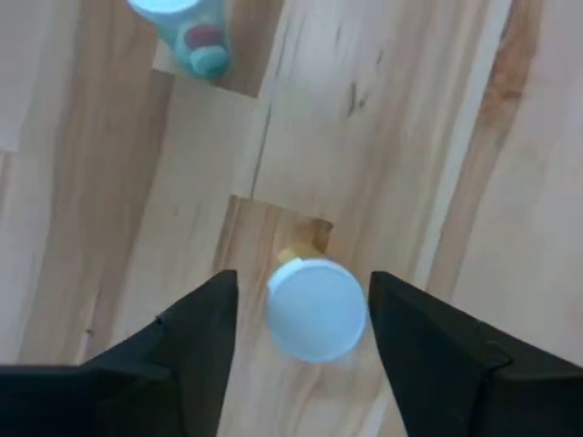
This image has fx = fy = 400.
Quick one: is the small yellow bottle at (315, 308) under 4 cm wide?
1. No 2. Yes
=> 2
